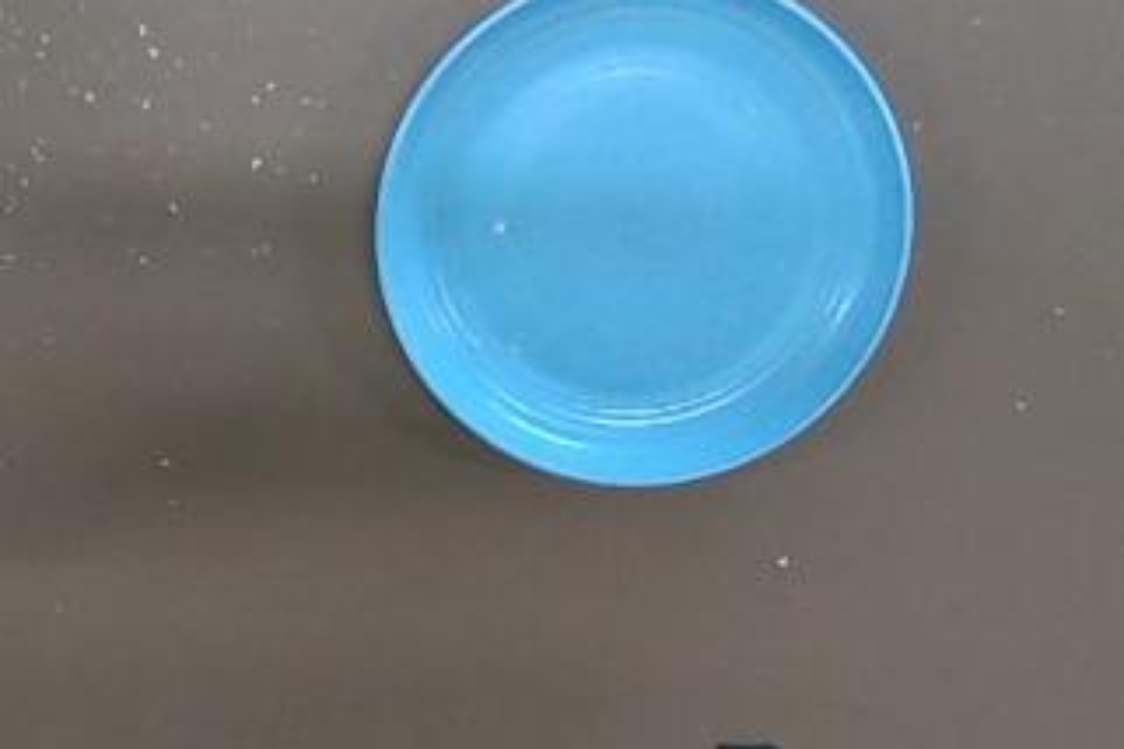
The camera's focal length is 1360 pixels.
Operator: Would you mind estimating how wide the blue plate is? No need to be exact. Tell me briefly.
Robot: Looks like 8 inches.
